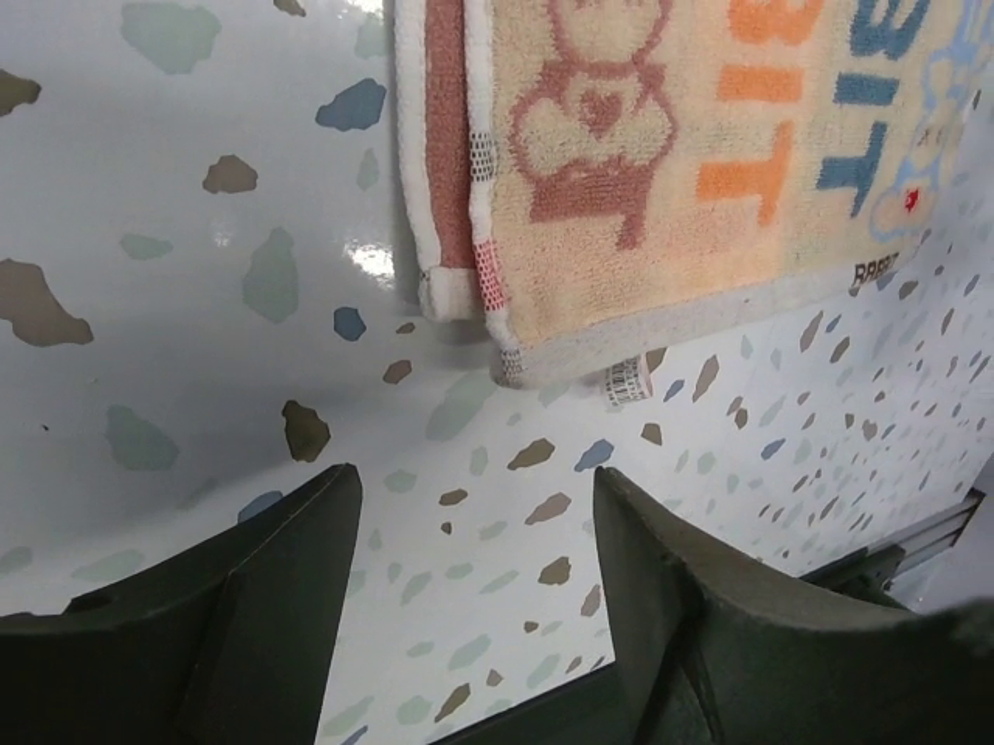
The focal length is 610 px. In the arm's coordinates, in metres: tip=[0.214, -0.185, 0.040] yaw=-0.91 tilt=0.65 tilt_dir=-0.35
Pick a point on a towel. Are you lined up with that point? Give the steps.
Towel: at (432, 123)
Where the gripper would land if it went straight down: (413, 414)
Offset right in the picture ≈ 0.008 m
Offset up in the picture ≈ 0.077 m
Picture right, in the arm's axes = (cos(yaw), sin(yaw)) = (cos(-0.91), sin(-0.91)) = (0.614, -0.790)
Picture up, in the arm's axes = (-sin(yaw), cos(yaw)) = (0.790, 0.614)
Move = offset right × picture right + offset up × picture up = 0.008 × (0.614, -0.790) + 0.077 × (0.790, 0.614) = (0.066, 0.041) m
Target = tip + move = (0.214, -0.185) + (0.066, 0.041) = (0.280, -0.144) m
Length of the move = √(0.066² + 0.041²) = 0.078 m
Lined up (within 0.02 m)? 0.078 ≥ 0.02, so no
